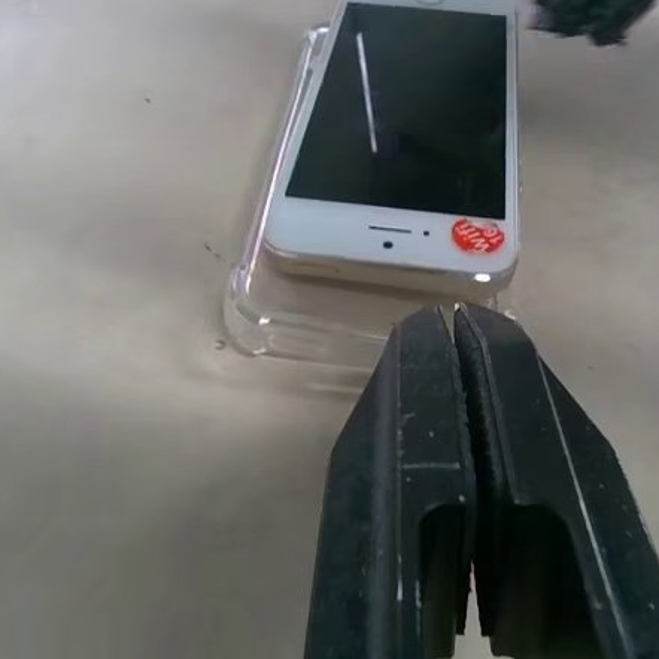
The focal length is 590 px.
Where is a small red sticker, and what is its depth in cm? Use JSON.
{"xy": [476, 237], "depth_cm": 11.9}
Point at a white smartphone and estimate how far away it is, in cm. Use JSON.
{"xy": [386, 215], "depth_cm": 12.0}
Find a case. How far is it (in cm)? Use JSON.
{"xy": [281, 315], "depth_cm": 11.2}
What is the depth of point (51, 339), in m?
0.105
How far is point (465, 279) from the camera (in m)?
0.115
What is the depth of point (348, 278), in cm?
11.5
